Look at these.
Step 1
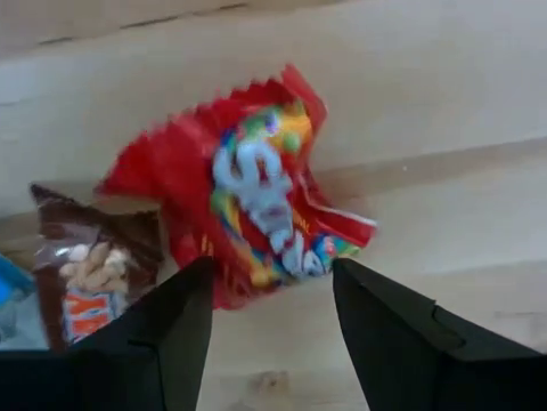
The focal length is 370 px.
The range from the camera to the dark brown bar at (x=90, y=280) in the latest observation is 0.105 m.
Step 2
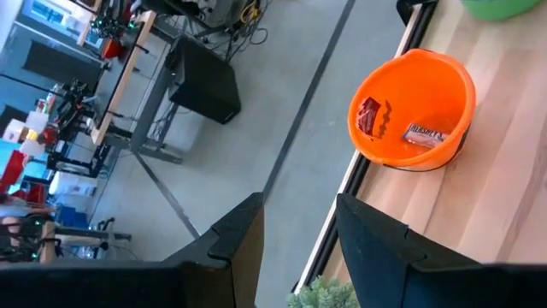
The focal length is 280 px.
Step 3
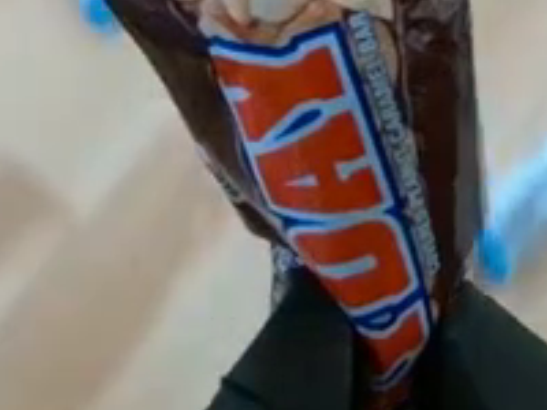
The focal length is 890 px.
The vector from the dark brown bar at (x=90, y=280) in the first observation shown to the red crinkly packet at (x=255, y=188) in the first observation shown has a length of 0.059 m.
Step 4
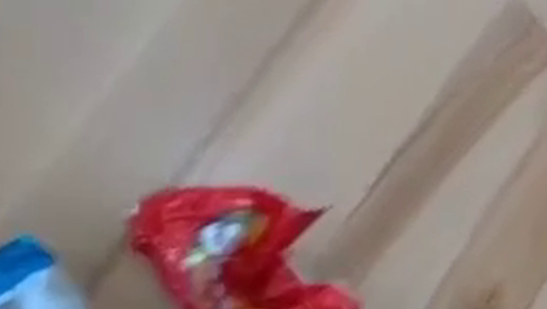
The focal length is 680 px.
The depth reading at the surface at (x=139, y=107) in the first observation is 0.097 m.
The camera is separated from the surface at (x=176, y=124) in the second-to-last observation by 0.356 m.
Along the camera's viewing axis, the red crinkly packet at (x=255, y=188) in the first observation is 0.087 m out.
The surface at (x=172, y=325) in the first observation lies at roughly 0.064 m from the camera.
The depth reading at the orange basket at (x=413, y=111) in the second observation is 0.480 m.
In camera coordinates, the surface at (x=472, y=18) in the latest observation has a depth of 0.252 m.
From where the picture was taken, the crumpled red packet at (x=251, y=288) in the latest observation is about 0.200 m away.
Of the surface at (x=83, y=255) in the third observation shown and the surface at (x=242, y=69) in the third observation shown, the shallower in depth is the surface at (x=242, y=69) in the third observation shown.
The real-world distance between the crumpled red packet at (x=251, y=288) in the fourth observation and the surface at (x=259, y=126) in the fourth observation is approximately 0.054 m.
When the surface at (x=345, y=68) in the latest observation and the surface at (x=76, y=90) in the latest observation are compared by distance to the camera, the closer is the surface at (x=76, y=90) in the latest observation.
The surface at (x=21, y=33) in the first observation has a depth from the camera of 0.086 m.
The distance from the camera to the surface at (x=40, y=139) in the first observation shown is 0.099 m.
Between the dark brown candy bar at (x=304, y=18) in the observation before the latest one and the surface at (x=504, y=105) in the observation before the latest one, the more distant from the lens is the surface at (x=504, y=105) in the observation before the latest one.
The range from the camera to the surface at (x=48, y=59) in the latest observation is 0.200 m.
